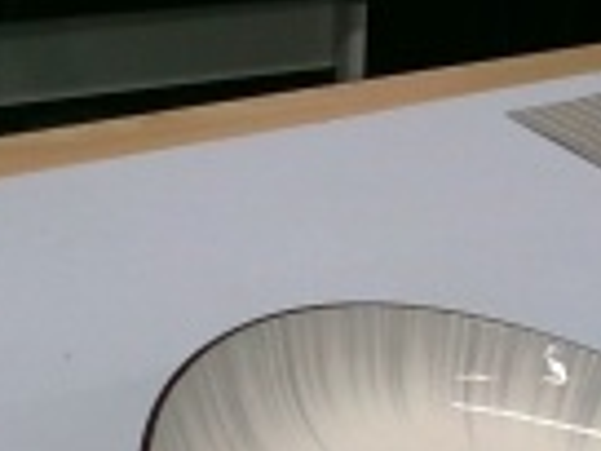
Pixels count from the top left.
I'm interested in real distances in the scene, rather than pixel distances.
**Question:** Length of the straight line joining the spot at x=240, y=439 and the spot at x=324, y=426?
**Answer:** 2.8 cm

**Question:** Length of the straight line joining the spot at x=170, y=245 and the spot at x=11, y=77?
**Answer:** 141.4 cm

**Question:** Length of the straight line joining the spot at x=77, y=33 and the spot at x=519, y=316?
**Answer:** 150.2 cm

